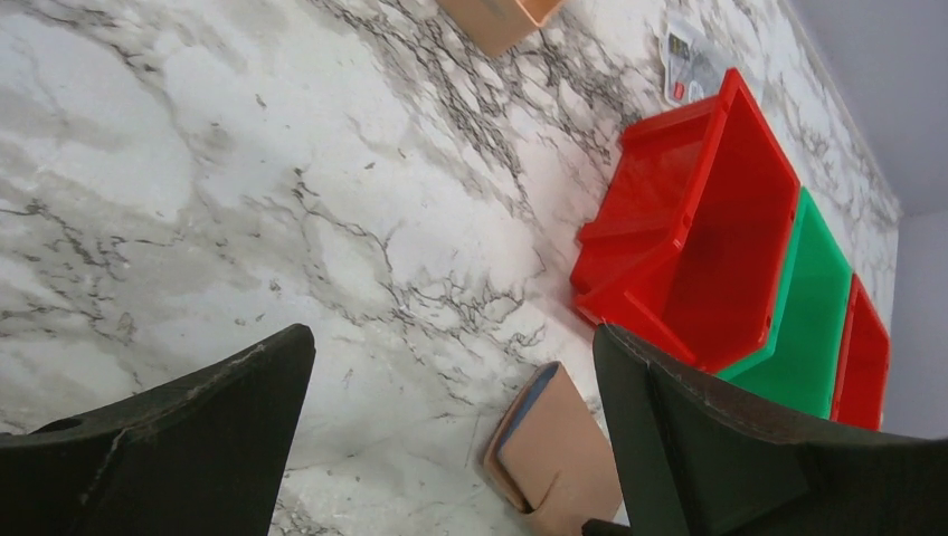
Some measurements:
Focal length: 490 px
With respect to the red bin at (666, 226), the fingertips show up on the left side of the frame.
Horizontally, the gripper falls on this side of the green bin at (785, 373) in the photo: left
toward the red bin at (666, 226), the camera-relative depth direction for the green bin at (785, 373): closer
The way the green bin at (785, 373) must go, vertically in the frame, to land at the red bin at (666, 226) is up.
